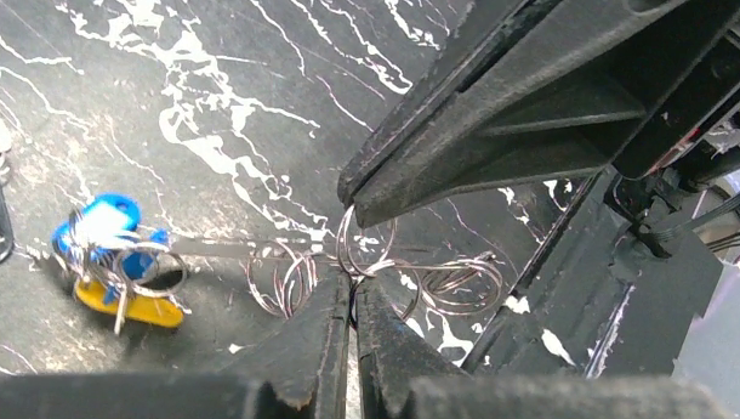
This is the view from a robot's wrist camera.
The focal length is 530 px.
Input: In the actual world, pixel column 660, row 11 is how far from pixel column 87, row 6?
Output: 29.3 centimetres
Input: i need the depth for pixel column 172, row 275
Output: 25.0 centimetres
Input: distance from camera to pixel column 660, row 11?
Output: 10.2 centimetres
